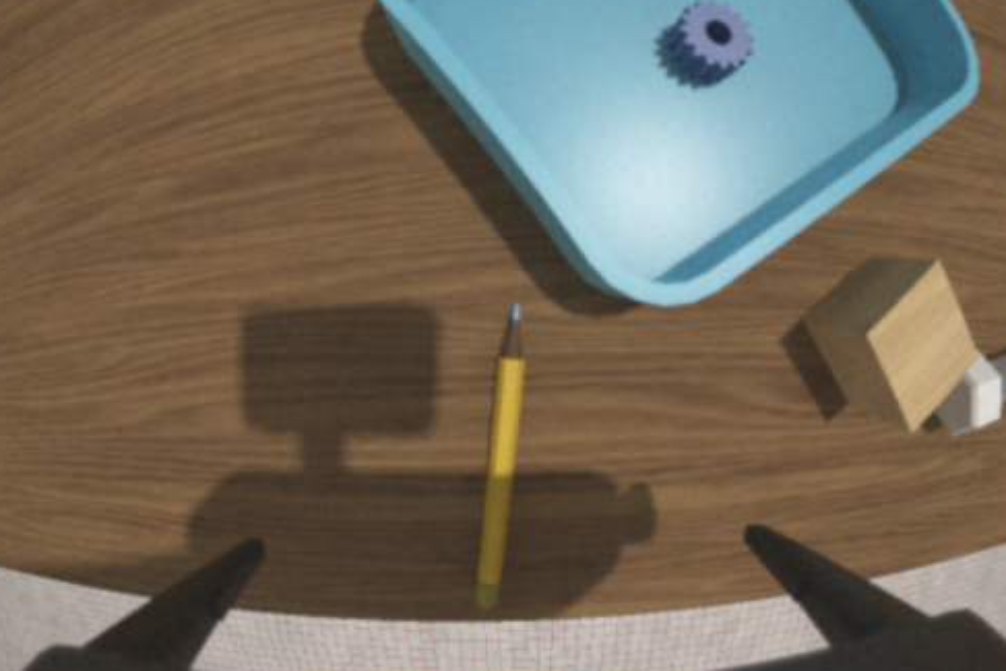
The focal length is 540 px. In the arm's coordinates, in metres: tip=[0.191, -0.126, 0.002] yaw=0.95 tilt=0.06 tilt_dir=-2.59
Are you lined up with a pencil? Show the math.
Pencil: pixel (500, 463)
Going straight down, the gripper lands at: (509, 467)
Error right in the picture ≈ -0.003 m
Error up in the picture ≈ 0.000 m
Picture right, in the arm's axes = (cos(yaw), sin(yaw)) = (cos(0.95), sin(0.95)) = (0.582, 0.813)
Picture up, in the arm's axes = (-sin(yaw), cos(yaw)) = (-0.813, 0.582)
Move = error right * picture right + error up * picture up = -0.003 * (0.582, 0.813) + 0.000 * (-0.813, 0.582) = (-0.002, -0.002) m
Target = tip + move = (0.191, -0.126) + (-0.002, -0.002) = (0.189, -0.128) m
Distance to move = sqrt((-0.002)^2 + (-0.002)^2) = 0.003 m
Lined up (within 0.02 m)? 0.003 < 0.02, so yes
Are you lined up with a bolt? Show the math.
Bolt: pixel (984, 387)
Going straight down, the gripper lands at: (509, 467)
Error right in the picture ≈ 0.157 m
Error up in the picture ≈ 0.026 m
Picture right, in the arm's axes = (cos(yaw), sin(yaw)) = (cos(0.95), sin(0.95)) = (0.582, 0.813)
Picture up, in the arm's axes = (-sin(yaw), cos(yaw)) = (-0.813, 0.582)
Move = error right * picture right + error up * picture up = 0.157 * (0.582, 0.813) + 0.026 * (-0.813, 0.582) = (0.070, 0.143) m
Target = tip + move = (0.191, -0.126) + (0.070, 0.143) = (0.261, 0.017) m
Distance to move = sqrt(0.070^2 + 0.143^2) = 0.159 m
Lined up (within 0.02 m)? 0.159 >= 0.02, so no
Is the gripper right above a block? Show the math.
Block: pixel (895, 339)
Going straight down, the gripper lands at: (509, 467)
Error right in the picture ≈ 0.102 m
Error up in the picture ≈ 0.041 m
Picture right, in the arm's axes = (cos(yaw), sin(yaw)) = (cos(0.95), sin(0.95)) = (0.582, 0.813)
Picture up, in the arm's axes = (-sin(yaw), cos(yaw)) = (-0.813, 0.582)
Move = error right * picture right + error up * picture up = 0.102 * (0.582, 0.813) + 0.041 * (-0.813, 0.582) = (0.026, 0.107) m
Target = tip + move = (0.191, -0.126) + (0.026, 0.107) = (0.217, -0.019) m
Distance to move = sqrt(0.026^2 + 0.107^2) = 0.110 m
Lined up (within 0.02 m)? 0.110 >= 0.02, so no
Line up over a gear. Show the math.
Gear: pixel (705, 54)
Going straight down, the gripper lands at: (509, 467)
Error right in the picture ≈ 0.054 m
Error up in the picture ≈ 0.115 m
Picture right, in the arm's axes = (cos(yaw), sin(yaw)) = (cos(0.95), sin(0.95)) = (0.582, 0.813)
Picture up, in the arm's axes = (-sin(yaw), cos(yaw)) = (-0.813, 0.582)
Move = error right * picture right + error up * picture up = 0.054 * (0.582, 0.813) + 0.115 * (-0.813, 0.582) = (-0.062, 0.111) m
Target = tip + move = (0.191, -0.126) + (-0.062, 0.111) = (0.129, -0.015) m
Distance to move = sqrt((-0.062)^2 + 0.111^2) = 0.127 m
Lined up to begin with (within 0.02 m)? 0.127 >= 0.02, so no
